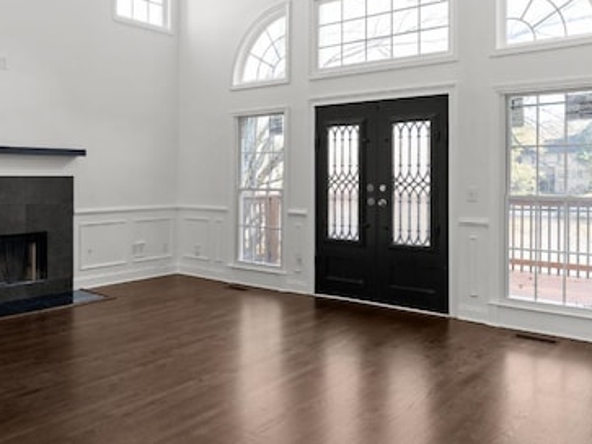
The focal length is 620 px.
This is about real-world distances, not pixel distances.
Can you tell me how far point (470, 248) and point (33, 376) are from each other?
365 centimetres

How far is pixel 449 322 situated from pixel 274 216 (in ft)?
7.68

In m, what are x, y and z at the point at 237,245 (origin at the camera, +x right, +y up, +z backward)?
(-0.69, -0.27, -7.24)

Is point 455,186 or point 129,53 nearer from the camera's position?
point 455,186

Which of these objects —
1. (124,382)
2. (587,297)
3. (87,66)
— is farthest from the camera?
(87,66)

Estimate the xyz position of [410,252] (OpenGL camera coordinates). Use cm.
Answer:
(107, -28, -591)

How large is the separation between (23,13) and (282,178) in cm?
317

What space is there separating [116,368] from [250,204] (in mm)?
3323

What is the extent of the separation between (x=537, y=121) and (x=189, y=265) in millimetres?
4396

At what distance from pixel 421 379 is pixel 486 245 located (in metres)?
1.88

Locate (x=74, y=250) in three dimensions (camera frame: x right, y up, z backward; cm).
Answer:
(-241, -31, -666)

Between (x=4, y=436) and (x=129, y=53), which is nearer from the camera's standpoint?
(x=4, y=436)

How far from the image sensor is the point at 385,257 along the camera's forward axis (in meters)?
6.08

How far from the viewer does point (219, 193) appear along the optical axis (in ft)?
24.1

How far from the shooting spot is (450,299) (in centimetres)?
567

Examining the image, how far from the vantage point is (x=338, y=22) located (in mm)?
6332

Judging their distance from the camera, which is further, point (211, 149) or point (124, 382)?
point (211, 149)

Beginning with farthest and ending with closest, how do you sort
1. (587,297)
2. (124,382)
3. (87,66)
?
(87,66), (587,297), (124,382)

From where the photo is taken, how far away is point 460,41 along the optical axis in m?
5.49

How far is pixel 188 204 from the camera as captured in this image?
25.2ft

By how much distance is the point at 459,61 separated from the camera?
5504mm

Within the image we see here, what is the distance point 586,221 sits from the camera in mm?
5007

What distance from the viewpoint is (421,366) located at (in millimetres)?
4238
